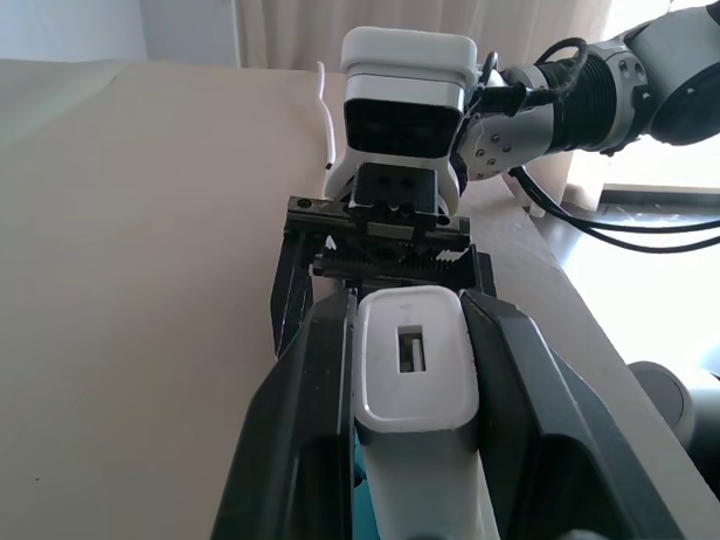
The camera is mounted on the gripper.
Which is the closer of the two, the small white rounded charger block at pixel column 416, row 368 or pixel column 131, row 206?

The small white rounded charger block at pixel column 416, row 368.

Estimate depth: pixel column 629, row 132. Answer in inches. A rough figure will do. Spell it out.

Eleven inches.

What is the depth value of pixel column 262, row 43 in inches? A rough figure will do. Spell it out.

Forty-seven inches.

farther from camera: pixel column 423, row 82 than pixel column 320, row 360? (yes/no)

Yes.

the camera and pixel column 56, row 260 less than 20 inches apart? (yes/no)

Yes.

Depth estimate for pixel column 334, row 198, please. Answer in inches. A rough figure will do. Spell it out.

Nine inches.

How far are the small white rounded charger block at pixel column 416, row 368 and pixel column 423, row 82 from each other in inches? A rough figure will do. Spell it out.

Four inches.

